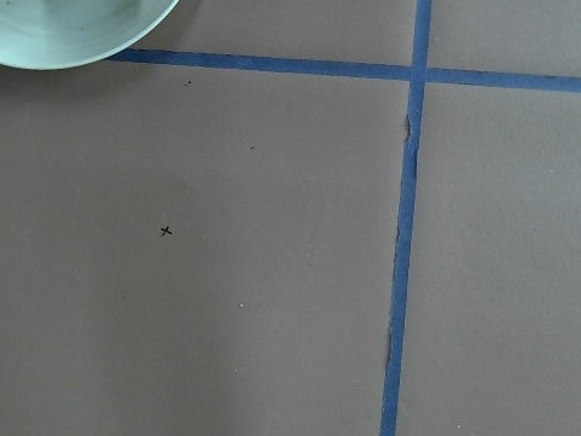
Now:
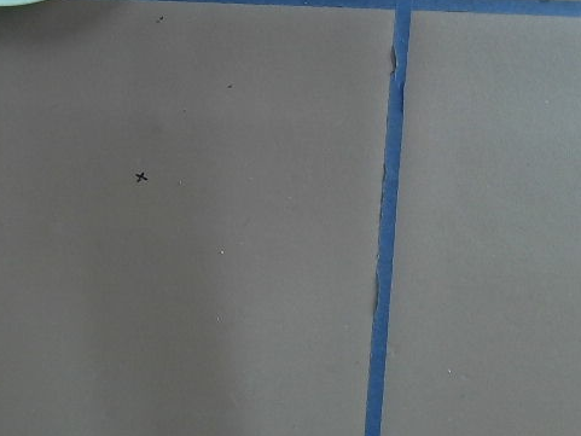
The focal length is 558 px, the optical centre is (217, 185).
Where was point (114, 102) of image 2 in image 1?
[142, 159]
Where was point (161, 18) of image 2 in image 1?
[189, 82]
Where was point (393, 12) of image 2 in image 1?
[407, 83]
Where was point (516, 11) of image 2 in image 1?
[523, 85]
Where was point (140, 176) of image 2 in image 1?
[165, 231]
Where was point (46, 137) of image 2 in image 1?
[76, 190]
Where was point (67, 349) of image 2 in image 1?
[89, 395]
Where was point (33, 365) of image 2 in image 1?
[55, 410]
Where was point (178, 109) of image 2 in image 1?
[203, 168]
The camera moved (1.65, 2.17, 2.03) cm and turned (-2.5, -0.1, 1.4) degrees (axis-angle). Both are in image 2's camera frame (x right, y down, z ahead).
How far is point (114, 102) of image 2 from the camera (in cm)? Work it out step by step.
Match in image 1: (142, 159)
Lens distortion: small
Corrected for the turn = (142, 159) rotated by (2.5, 0.1, -1.4) degrees = (142, 136)
Shift in y = 136 − 102 = 34 px
Pixels from centre = 136 − 185 = -49 px
Depth = (focal length × move down − pixels from centre × move ahead) / shift = (558 × 2.17 − (-49) × 2.03) / 34 = (1210.86 − (-99.47)) / 34 = 1310.33 / 34 = 38.5 cm
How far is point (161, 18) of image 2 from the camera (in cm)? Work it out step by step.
Match in image 1: (189, 82)
Lens distortion: small
Corrected for the turn = (189, 82) rotated by (2.5, 0.1, -1.4) degrees = (187, 57)
Shift in y = 57 − 18 = 39 px
Pixels from centre = 57 − 185 = -128 px
Depth = (focal length × move down − pixels from centre × move ahead) / shift = (558 × 2.17 − (-128) × 2.03) / 39 = (1210.86 − (-259.84)) / 39 = 1470.7 / 39 = 37.7 cm
